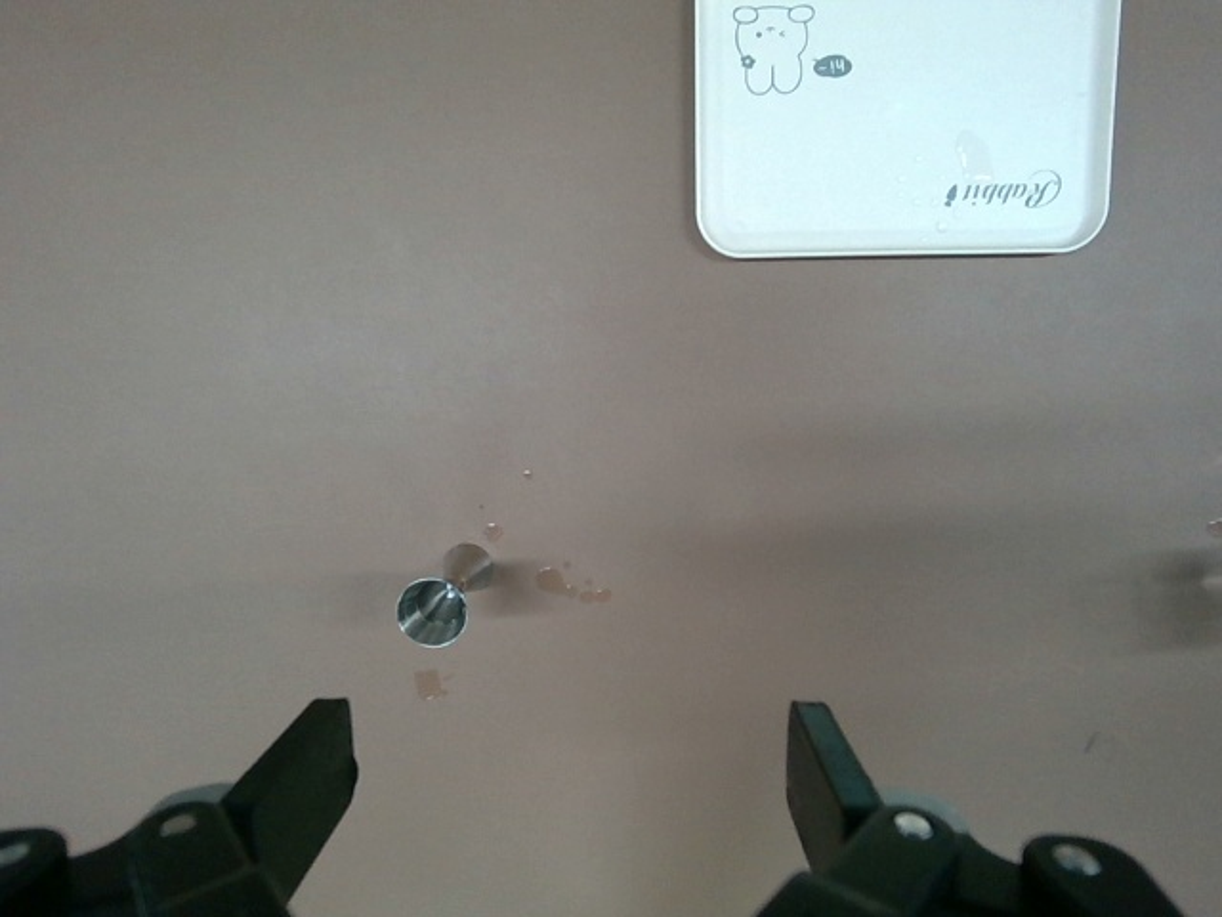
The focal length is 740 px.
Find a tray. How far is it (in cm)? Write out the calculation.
Pixel: (867, 125)
Edge pixels: (695, 128), (1112, 128)
Span in pixels = 1112 − 695 = 417 px
Real span ≈ 31.2 cm
Distance from the camera = focal length × real span / span in pixels = 740 × 31.2 / 417 = 55.4 cm
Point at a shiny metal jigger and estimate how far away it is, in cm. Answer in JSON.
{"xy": [430, 606], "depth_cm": 49.9}
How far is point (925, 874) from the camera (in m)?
0.095
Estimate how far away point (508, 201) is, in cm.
56.6
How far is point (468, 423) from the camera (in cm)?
58.6
